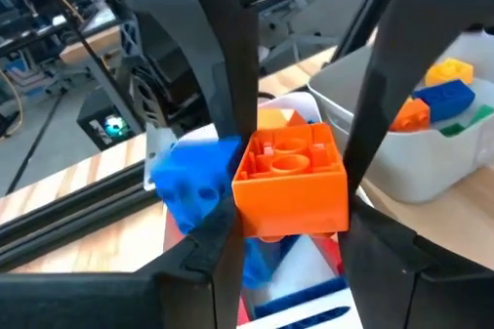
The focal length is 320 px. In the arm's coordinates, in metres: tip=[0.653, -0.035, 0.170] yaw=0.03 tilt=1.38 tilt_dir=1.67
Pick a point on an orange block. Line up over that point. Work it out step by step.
Orange block: pixel (292, 177)
Spot straight below the gripper: (288, 211)
Error right in the picture ~ 0.008 m
Error up in the picture ~ -0.011 m, ignoring height (the point only appears above the landing spot because of the viewpoint)
Picture right, in the arm's axes = (cos(yaw), sin(yaw)) = (cos(0.03), sin(0.03)) = (1.000, 0.030)
Picture up, in the arm's axes = (-sin(yaw), cos(yaw)) = (-0.030, 1.000)
Move = error right * picture right + error up * picture up = 0.008 * (1.000, 0.030) + (-0.011) * (-0.030, 1.000) = (0.008, -0.011) m
Goal = tip + move = (0.653, -0.035) + (0.008, -0.011) = (0.661, -0.046) m
Distance to move = sqrt(0.008**2 + (-0.011)**2) = 0.014 m
Lined up already (within 0.02 m)? 0.014 < 0.02, so yes
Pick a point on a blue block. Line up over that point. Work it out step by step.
Blue block: pixel (192, 177)
Spot straight below the gripper: (288, 211)
Error right in the picture ~ -0.028 m
Error up in the picture ~ 0.007 m
Picture right, in the arm's axes = (cos(yaw), sin(yaw)) = (cos(0.03), sin(0.03)) = (1.000, 0.030)
Picture up, in the arm's axes = (-sin(yaw), cos(yaw)) = (-0.030, 1.000)
Move = error right * picture right + error up * picture up = -0.028 * (1.000, 0.030) + 0.007 * (-0.030, 1.000) = (-0.028, 0.006) m
Goal = tip + move = (0.653, -0.035) + (-0.028, 0.006) = (0.625, -0.029) m
Distance to move = sqrt((-0.028)**2 + 0.006**2) = 0.029 m
Lined up already (within 0.02 m)? 0.029 >= 0.02, so no
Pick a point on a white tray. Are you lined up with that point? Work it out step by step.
White tray: pixel (491, 144)
Spot straight below the gripper: (288, 211)
Error right in the picture ~ 0.143 m
Error up in the picture ~ 0.131 m
Picture right, in the arm's axes = (cos(yaw), sin(yaw)) = (cos(0.03), sin(0.03)) = (1.000, 0.030)
Picture up, in the arm's axes = (-sin(yaw), cos(yaw)) = (-0.030, 1.000)
Move = error right * picture right + error up * picture up = 0.143 * (1.000, 0.030) + 0.131 * (-0.030, 1.000) = (0.139, 0.135) m
Goal = tip + move = (0.653, -0.035) + (0.139, 0.135) = (0.792, 0.100) m
Distance to move = sqrt(0.139**2 + 0.135**2) = 0.194 m
Lined up (within 0.02 m)? 0.194 >= 0.02, so no
